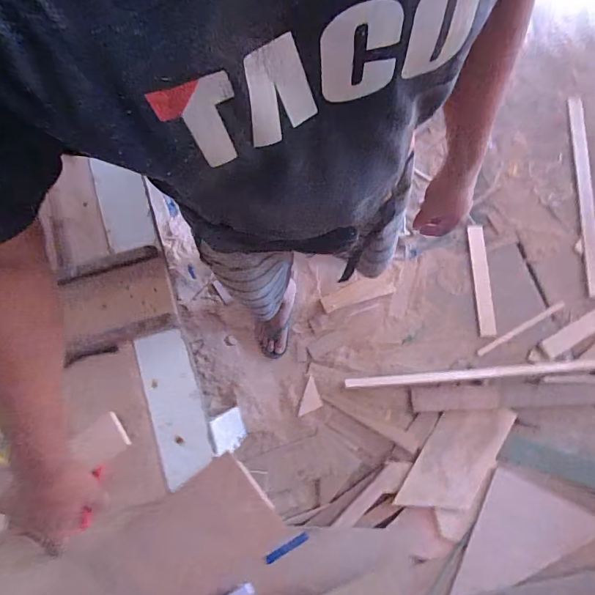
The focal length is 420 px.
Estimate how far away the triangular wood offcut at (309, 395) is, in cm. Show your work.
Edges: (312, 375), (299, 417)
True size ≈ 14.1 cm
Size in the image = √((312 - 299)² + (417 - 375)²) = 44 px
Distance = focal length · true size / size in the image = 420 · 14.1 / 44 = 134.6 cm
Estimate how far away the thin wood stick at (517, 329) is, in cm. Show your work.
Edges: (477, 354), (564, 303)
True size ≈ 33.2 cm
Size in the image = √((564 - 477)² + (354 - 303)²) = 101 px
Distance = focal length · true size / size in the image = 420 · 33.2 / 101 = 138.1 cm
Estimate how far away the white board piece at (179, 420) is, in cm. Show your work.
Edges: (158, 332), (192, 476)
True size ≈ 21.0 cm
Size in the image = √((192 - 158)² + (476 - 332)²) = 148 px
Distance = focal length · true size / size in the image = 420 · 21.0 / 148 = 59.6 cm
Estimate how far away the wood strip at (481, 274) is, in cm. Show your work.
Edges: (474, 224), (488, 338)
True size ≈ 38.4 cm
Size in the image = √((488 - 474)² + (338 - 224)²) = 115 px
Distance = focal length · true size / size in the image = 420 · 38.4 / 115 = 140.2 cm
